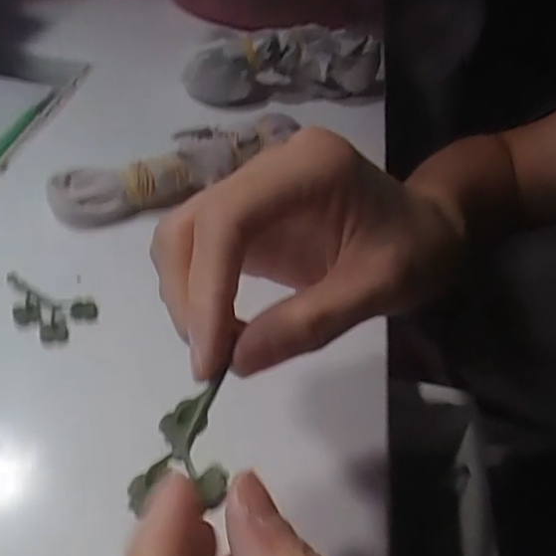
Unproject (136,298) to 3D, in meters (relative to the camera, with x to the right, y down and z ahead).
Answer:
(-0.132, 0.019, 0.559)

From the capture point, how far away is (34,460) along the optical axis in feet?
1.961

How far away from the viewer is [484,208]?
362 mm

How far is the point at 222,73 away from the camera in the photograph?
44.9 cm

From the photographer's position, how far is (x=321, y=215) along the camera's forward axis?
181mm

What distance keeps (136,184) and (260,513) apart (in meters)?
0.267

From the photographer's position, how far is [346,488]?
261 millimetres

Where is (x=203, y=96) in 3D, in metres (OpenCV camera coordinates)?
(-0.058, -0.140, 0.467)

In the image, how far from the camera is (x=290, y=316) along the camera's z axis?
172 mm

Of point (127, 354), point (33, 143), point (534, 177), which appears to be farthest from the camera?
point (127, 354)

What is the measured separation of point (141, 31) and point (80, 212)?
1.022ft

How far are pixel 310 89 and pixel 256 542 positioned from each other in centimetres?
42.2

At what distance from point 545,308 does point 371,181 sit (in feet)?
0.980

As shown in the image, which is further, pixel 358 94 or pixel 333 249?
pixel 358 94

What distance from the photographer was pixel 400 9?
714 mm

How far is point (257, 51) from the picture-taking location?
17.71 inches

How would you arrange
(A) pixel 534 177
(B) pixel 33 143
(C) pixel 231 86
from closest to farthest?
1. (A) pixel 534 177
2. (B) pixel 33 143
3. (C) pixel 231 86

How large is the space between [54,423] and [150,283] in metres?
0.180

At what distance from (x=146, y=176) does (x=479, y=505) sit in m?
0.265

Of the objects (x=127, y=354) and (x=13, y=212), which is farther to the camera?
(x=127, y=354)

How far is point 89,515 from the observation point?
632 millimetres

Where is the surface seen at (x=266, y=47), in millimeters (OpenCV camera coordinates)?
(-9, -172, 449)

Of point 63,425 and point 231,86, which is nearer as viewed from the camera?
point 231,86
